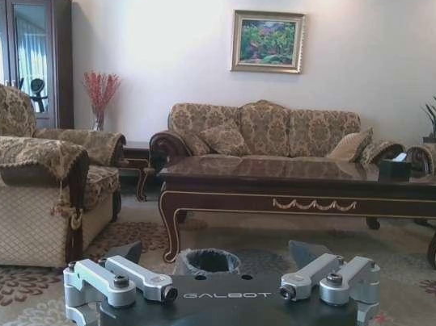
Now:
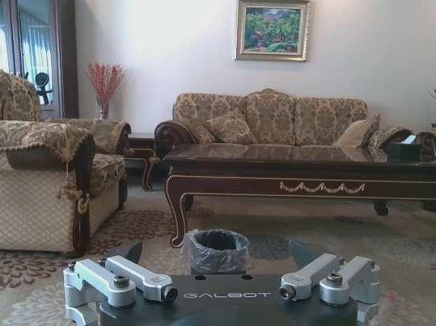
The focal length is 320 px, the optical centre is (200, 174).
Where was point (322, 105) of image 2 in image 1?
[316, 117]
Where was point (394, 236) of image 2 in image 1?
[385, 251]
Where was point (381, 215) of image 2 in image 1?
[373, 229]
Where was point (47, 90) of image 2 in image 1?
[42, 96]
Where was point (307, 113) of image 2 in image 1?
[301, 125]
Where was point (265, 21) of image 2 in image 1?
[261, 33]
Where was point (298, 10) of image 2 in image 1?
[293, 24]
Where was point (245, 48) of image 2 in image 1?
[240, 59]
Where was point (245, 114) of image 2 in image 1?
[240, 126]
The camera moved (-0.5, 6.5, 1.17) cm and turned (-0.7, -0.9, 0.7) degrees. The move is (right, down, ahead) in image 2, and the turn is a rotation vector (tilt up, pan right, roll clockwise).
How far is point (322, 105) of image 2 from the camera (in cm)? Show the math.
Same point in image 1: (316, 117)
Lens distortion: small
With the camera's turn undone = (316, 117) rotated by (0.7, 0.9, -0.7) degrees = (321, 111)
Disparity in y = 111 - 105 = 6 px, too small to triangulate
Depth by eye: about 337.2 cm
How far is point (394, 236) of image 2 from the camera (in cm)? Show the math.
Same point in image 1: (385, 251)
Lens distortion: small
With the camera's turn undone = (385, 251) rotated by (0.7, 0.9, -0.7) degrees = (392, 245)
Disparity in y = 245 - 236 = 9 px, too small to triangulate
Depth by eye: about 203.1 cm
